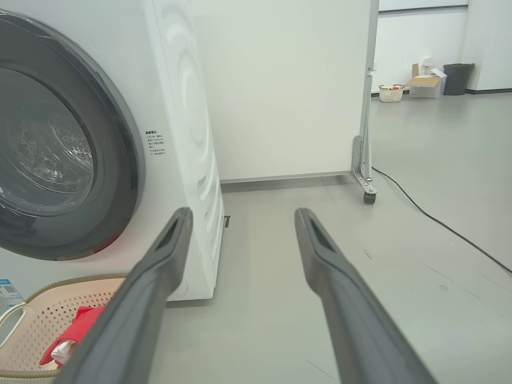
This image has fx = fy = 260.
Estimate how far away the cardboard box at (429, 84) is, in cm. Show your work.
Real span ≈ 35.6 cm
Edges: (410, 79), (444, 88)
Span in pixels = √((444 − 410)² + (88 − 79)²) = 35 px
Depth = focal length × real span ÷ span in pixels = 260 × 35.6 ÷ 35 = 264.5 cm
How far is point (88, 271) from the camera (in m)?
0.609
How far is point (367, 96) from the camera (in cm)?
98.4
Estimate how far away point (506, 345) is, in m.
0.473
